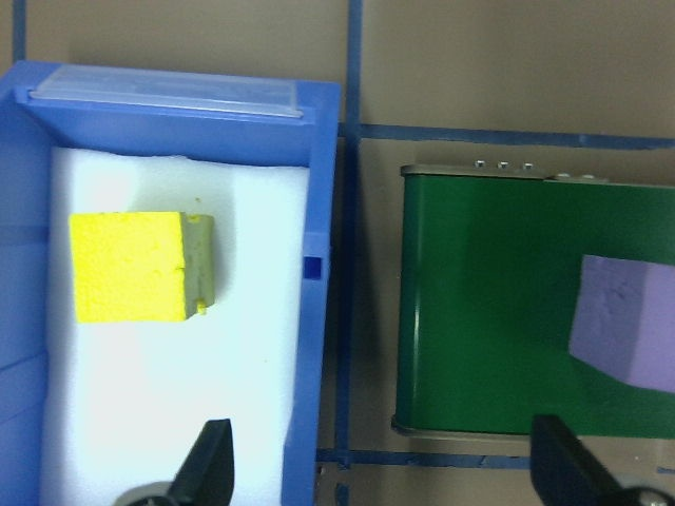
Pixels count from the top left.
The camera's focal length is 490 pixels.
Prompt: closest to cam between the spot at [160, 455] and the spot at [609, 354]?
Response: the spot at [609, 354]

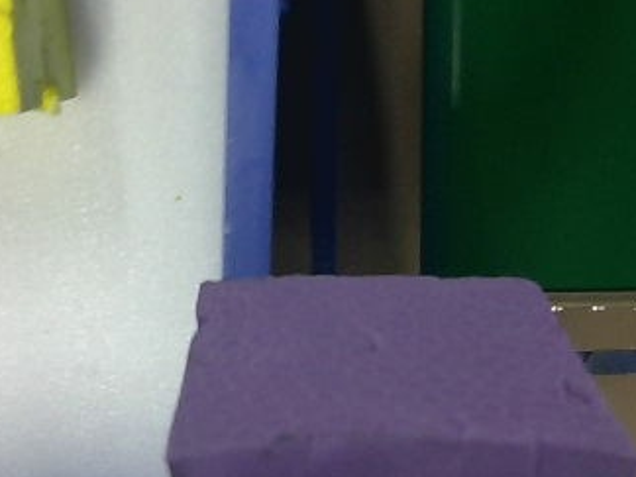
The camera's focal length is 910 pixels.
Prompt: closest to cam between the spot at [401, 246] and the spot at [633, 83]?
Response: the spot at [633, 83]

